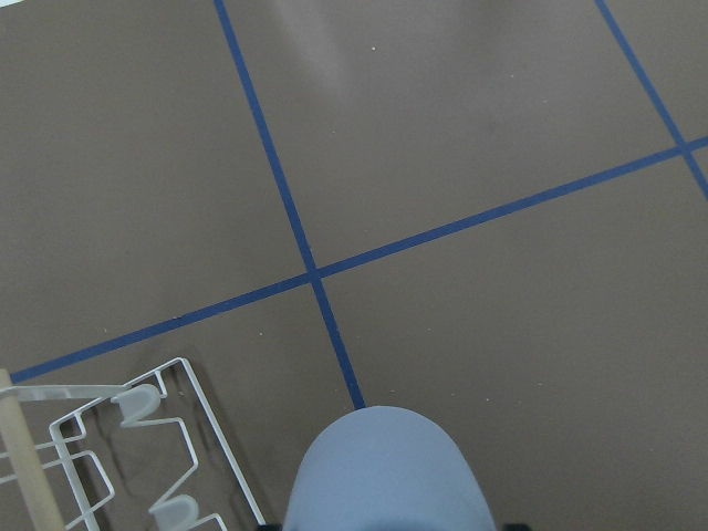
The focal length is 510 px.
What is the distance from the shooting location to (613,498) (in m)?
0.45

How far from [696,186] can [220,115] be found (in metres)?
0.49

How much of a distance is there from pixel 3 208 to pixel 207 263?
21.7cm

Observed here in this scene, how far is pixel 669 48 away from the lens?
0.55 m

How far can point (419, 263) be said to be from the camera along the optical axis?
50.2 cm

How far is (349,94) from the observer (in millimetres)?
540

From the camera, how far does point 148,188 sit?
1.703 ft

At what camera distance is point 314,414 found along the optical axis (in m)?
0.47

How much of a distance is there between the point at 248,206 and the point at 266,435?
0.724 ft

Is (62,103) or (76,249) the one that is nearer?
(76,249)

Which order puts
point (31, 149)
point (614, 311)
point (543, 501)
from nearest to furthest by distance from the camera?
point (543, 501) → point (614, 311) → point (31, 149)

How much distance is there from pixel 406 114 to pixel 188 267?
0.887 ft

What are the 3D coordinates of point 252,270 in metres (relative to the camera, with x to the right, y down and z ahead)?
(-0.099, 0.003, 0.501)

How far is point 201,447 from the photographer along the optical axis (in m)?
0.46

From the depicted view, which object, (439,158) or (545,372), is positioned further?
(439,158)

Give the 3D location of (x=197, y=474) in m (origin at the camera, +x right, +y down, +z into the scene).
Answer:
(-0.140, 0.185, 0.459)

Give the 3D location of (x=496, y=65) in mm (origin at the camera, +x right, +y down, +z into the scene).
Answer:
(151, -215, 547)

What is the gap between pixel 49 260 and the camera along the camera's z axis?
504 mm

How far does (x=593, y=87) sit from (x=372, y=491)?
533 millimetres

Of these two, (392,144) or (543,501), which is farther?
(392,144)

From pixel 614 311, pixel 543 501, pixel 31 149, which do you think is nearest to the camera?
pixel 543 501

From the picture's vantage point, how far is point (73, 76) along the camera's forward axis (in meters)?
0.55

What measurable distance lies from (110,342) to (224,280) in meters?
0.12
